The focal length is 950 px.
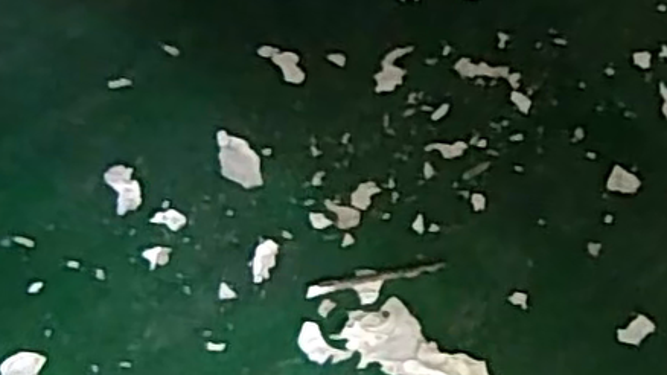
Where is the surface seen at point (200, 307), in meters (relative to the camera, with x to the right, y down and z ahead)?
(-0.093, 0.084, 0.664)

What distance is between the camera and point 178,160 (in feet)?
2.43

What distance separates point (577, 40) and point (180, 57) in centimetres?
32.4

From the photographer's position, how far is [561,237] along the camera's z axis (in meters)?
0.67

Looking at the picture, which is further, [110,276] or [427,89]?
[427,89]

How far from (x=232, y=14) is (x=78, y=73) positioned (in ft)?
0.44

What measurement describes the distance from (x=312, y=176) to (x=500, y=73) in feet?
0.57

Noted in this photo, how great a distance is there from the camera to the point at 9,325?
66.9cm

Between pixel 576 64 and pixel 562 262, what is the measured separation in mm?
185

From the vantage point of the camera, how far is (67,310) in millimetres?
672

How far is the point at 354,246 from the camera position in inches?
26.96

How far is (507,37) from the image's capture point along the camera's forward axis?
0.78m

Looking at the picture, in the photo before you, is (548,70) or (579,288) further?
(548,70)

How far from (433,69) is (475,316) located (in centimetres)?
22.4

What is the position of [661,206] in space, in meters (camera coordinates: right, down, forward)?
(0.238, 0.014, 0.680)

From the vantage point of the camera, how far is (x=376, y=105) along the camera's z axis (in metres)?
0.76

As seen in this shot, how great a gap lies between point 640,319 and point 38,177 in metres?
0.46

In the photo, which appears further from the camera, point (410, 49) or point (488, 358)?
point (410, 49)

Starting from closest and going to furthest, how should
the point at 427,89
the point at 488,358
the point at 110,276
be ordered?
the point at 488,358
the point at 110,276
the point at 427,89

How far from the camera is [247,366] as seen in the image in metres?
0.64

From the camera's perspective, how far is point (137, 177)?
734mm

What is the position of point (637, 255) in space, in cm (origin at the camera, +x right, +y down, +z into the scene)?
(21.5, 4.8, 65.9)

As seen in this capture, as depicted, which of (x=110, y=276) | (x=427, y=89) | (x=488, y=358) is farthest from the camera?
(x=427, y=89)
